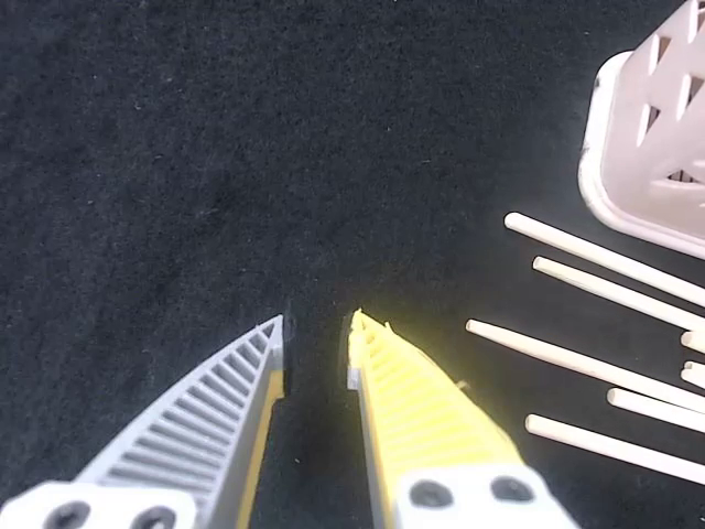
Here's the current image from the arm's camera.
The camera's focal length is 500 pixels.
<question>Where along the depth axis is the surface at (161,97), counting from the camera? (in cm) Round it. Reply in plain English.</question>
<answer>Along the camera's viewing axis, the surface at (161,97) is 17cm out.</answer>
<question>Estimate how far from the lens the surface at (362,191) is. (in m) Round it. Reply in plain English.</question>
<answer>The distance from the camera to the surface at (362,191) is 0.17m.</answer>
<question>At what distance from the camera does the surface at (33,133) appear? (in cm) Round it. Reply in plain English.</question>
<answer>The surface at (33,133) has a depth from the camera of 16cm.</answer>
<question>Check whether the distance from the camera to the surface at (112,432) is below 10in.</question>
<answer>Yep</answer>
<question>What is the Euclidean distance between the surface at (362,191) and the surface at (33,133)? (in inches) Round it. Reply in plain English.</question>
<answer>The 3D distance between the surface at (362,191) and the surface at (33,133) comes to 4in.</answer>
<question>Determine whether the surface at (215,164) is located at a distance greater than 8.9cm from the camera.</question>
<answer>Yep</answer>
